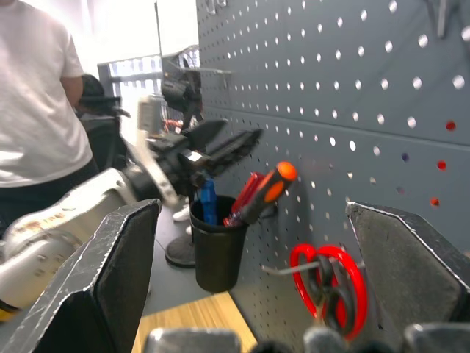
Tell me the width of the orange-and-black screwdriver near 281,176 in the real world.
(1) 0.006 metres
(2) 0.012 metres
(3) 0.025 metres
3
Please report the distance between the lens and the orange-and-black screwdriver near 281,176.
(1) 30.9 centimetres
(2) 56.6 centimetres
1
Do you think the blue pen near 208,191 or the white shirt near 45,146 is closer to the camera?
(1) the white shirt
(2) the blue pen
2
